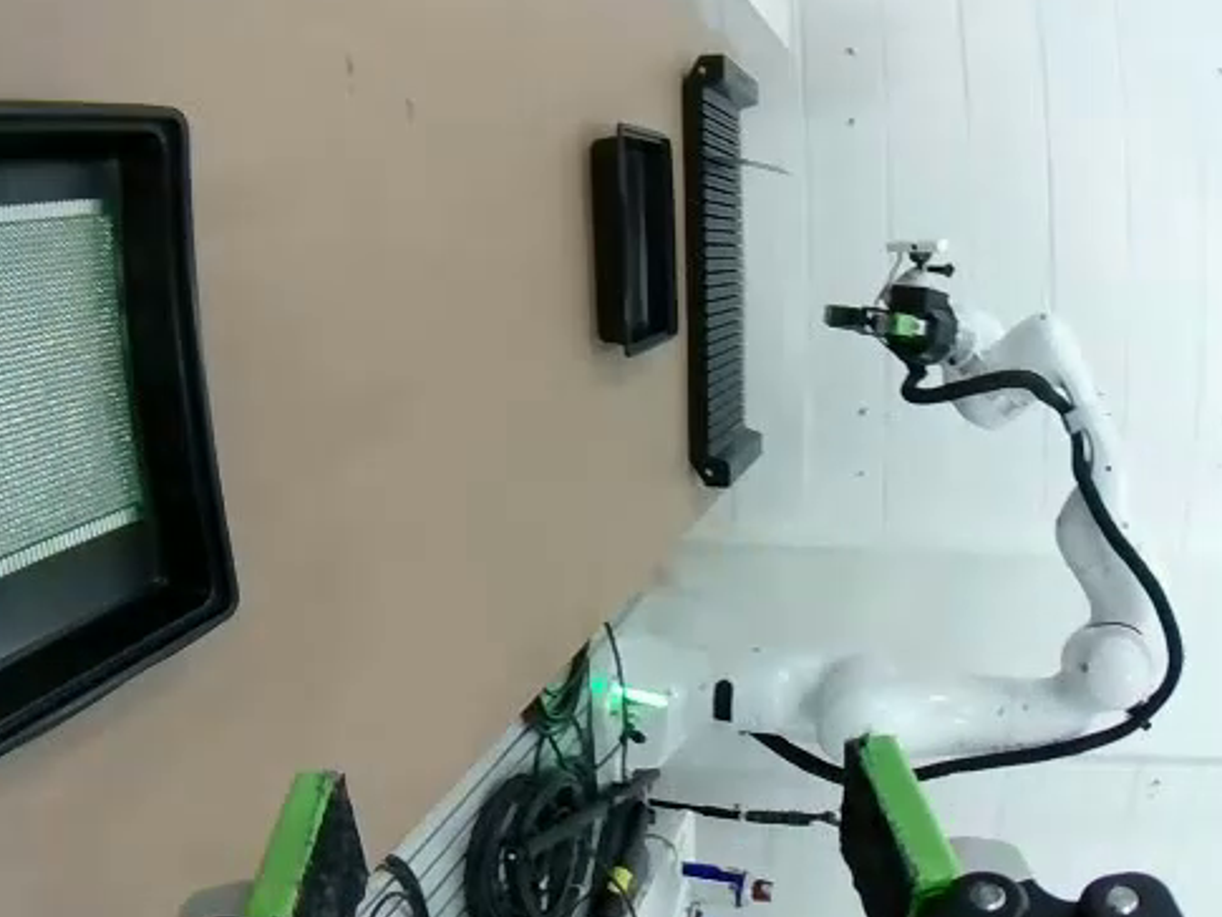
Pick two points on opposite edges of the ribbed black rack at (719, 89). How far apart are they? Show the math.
Physical size ≈ 47.8 cm
Opposite edges: (720, 56), (723, 487)
Size in pixels = √((723 - 720)² + (487 - 56)²) = 431 px
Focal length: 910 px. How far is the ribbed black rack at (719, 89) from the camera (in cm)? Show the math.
Distance = focal length · physical size / size in pixels = 910 · 47.8 / 431 = 100.9 cm
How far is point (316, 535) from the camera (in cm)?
41.3
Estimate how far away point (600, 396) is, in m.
0.749
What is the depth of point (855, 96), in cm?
196.6
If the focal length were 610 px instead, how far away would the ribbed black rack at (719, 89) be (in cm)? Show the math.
Distance = focal length · physical size / size in pixels = 610 · 47.8 / 431 = 67.7 cm
